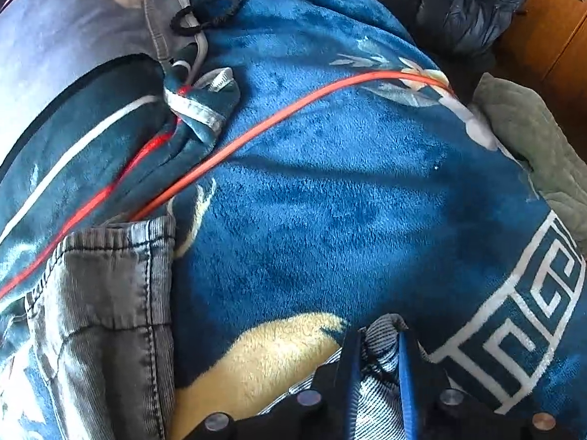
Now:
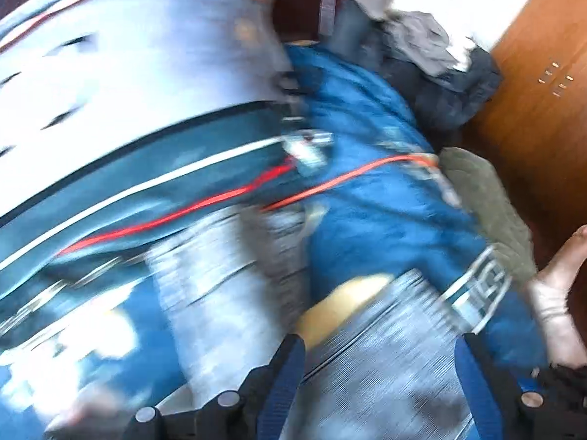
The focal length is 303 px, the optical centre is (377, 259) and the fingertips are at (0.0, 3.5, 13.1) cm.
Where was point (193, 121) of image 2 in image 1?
[33, 127]
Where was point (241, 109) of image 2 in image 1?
[82, 82]
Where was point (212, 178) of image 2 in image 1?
[64, 192]
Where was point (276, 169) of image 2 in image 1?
[148, 145]
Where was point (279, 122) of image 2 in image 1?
[154, 76]
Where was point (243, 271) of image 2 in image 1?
[66, 347]
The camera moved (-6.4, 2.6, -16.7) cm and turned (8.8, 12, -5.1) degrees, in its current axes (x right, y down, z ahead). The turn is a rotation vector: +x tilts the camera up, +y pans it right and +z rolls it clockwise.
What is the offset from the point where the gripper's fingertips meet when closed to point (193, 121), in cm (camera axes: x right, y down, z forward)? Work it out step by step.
Same point in image 1: (33, 127)
Lens distortion: too large to triangulate
Depth ≈ 20.6 cm
Right of the camera ≈ -16.0 cm
Down from the camera ≈ -12.0 cm
Offset = (right, down, depth) - fingertips = (-16.0, -12.0, 20.6) - (0.0, 3.5, 13.1) = (-16.0, -15.5, 7.5) cm
If I closed now, would that point be between the fingertips? no
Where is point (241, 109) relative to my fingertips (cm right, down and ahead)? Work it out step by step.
Same point in image 1: (82, 82)
Lens distortion: too large to triangulate
Depth ≈ 23.4 cm
Right of the camera ≈ -12.6 cm
Down from the camera ≈ -13.9 cm
Offset = (right, down, depth) - fingertips = (-12.6, -13.9, 23.4) - (0.0, 3.5, 13.1) = (-12.6, -17.4, 10.3) cm
If I closed now, would that point be between the fingertips? no
